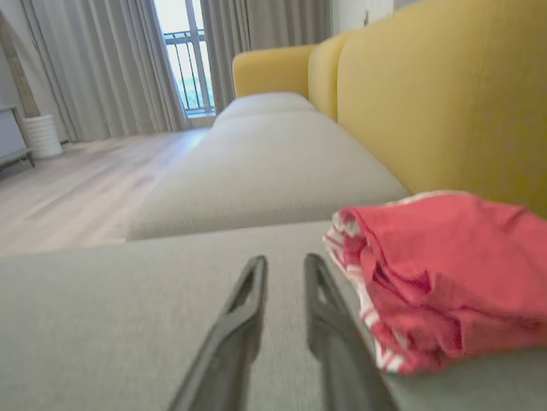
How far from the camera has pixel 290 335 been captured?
0.229 meters

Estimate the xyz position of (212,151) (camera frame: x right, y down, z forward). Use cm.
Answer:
(-16.6, -14.8, 91.1)

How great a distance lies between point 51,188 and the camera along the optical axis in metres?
2.090

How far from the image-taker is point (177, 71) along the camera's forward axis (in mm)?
3633

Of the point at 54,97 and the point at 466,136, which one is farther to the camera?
the point at 54,97

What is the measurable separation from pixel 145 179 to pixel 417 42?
1.773 metres

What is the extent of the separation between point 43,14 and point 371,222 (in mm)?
4219

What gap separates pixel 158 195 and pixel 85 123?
141.67 inches

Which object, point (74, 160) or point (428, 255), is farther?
point (74, 160)

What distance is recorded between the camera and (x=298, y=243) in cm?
36.8

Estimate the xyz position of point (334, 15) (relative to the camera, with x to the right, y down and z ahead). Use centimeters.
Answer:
(55.7, -171.5, 307.2)

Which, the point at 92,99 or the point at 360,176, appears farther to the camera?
the point at 92,99

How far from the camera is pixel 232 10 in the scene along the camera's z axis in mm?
3289

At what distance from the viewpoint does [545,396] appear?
17.1 cm

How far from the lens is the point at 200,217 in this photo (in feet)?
1.910

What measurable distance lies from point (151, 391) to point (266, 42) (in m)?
3.621

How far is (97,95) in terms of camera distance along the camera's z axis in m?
3.555

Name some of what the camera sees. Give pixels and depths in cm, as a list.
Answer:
- yellow padded backrest (483, 75): 46.8 cm
